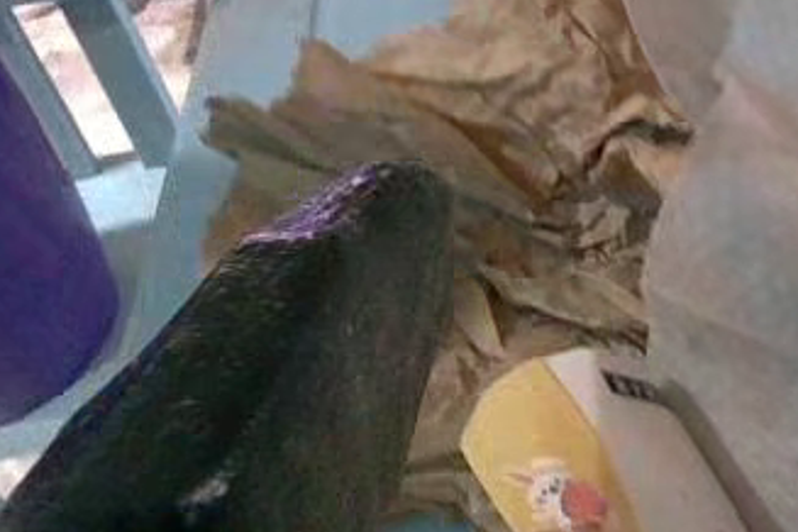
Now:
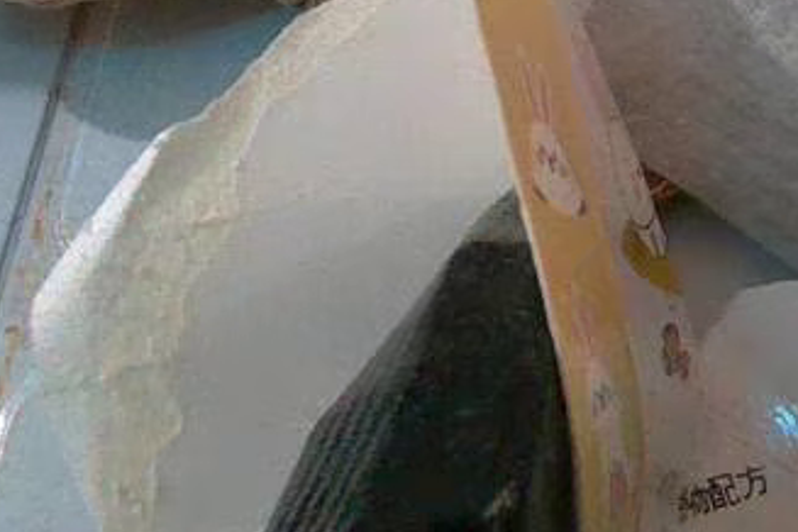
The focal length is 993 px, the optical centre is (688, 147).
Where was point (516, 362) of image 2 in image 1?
on the gripper
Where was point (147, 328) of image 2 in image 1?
out of view
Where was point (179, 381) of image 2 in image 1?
out of view
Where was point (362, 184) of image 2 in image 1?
out of view
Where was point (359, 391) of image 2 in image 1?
on the gripper
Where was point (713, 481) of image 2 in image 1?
out of view
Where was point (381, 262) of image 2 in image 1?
out of view
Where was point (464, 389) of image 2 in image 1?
on the gripper
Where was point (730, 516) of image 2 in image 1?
out of view
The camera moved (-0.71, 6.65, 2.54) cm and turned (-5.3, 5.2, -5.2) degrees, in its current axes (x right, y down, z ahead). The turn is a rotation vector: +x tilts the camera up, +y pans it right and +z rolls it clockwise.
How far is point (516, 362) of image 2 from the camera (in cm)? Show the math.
Match in image 1: it moves with the camera, so can't triangulate
Depth by eye ≈ 6.2 cm
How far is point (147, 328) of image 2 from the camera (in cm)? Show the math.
Match in image 1: out of view, so can't triangulate
Depth by eye ≈ 9.3 cm
